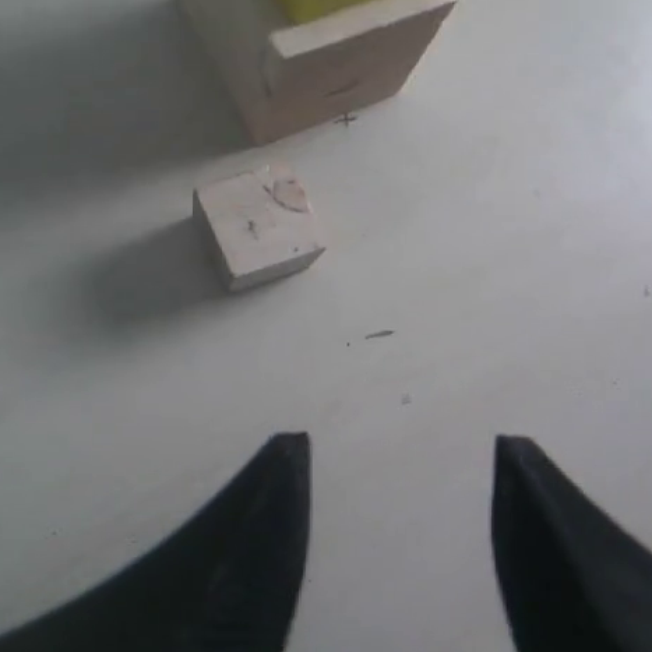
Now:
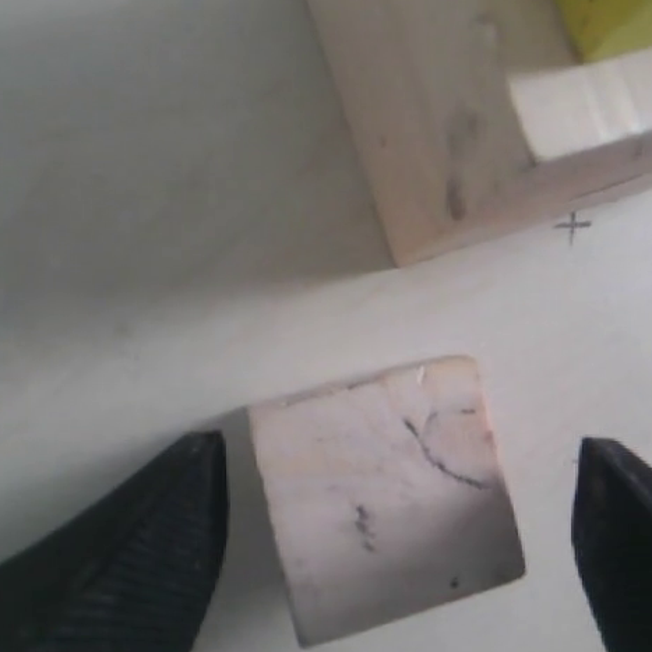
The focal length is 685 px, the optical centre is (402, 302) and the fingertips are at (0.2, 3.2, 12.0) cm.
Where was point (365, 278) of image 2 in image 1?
[241, 152]
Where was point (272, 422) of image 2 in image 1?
[206, 189]
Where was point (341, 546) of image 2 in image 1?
[244, 237]
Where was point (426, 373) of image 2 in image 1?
[270, 167]
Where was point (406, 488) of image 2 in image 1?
[268, 213]
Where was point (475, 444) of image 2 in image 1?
[296, 195]
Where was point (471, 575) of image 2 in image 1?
[303, 246]
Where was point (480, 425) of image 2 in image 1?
[297, 187]
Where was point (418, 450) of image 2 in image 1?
[271, 198]
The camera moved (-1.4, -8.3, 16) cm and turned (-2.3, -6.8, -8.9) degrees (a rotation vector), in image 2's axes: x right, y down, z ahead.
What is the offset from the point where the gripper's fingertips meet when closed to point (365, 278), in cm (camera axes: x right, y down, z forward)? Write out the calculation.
Same point in image 1: (241, 152)
Lens distortion: small
Without the rotation = (241, 152) rotated by (2.3, 6.8, 8.9) degrees = (350, 109)
Shift in y = 109 − 278 = -169 px
Pixels from centre = 109 − 302 = -193 px
Depth = (focal length × move down − pixels from centre × move ahead) ÷ shift = (685 × (-8.3) − (-193) × 16) ÷ (-169) = (-5685.5 − (-3088)) ÷ (-169) = -2597.5 ÷ (-169) = 15.4 cm
Right of the camera = (x − centre x) × depth ÷ focal length = (365 − 402) × 15.4 ÷ 685 = -0.8 cm
Down from the camera = (y − centre y) × depth ÷ focal length = (278 − 302) × 15.4 ÷ 685 = -0.5 cm
Offset = (right, down, depth) − fingertips = (-0.8, -0.5, 15.4) − (0.2, 3.2, 12.0) = (-1.0, -3.7, 3.4) cm
Between the fingers? no
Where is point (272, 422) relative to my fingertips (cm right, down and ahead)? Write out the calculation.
Same point in image 1: (206, 189)
Lens distortion: small
Without the rotation = (206, 189) rotated by (2.3, 6.8, 8.9) degrees = (311, 141)
Shift in y = 141 − 422 = -281 px
Pixels from centre = 141 − 302 = -161 px
Depth = (focal length × move down − pixels from centre × move ahead) ÷ shift = (685 × (-8.3) − (-161) × 16) ÷ (-281) = (-5685.5 − (-2576)) ÷ (-281) = -3109.5 ÷ (-281) = 11.1 cm
Right of the camera = (x − centre x) × depth ÷ focal length = (272 − 402) × 11.1 ÷ 685 = -2.1 cm
Down from the camera = (y − centre y) × depth ÷ focal length = (422 − 302) × 11.1 ÷ 685 = 1.9 cm
Offset = (right, down, depth) − fingertips = (-2.1, 1.9, 11.1) − (0.2, 3.2, 12.0) = (-2.3, -1.3, -0.9) cm
Between the fingers? maybe
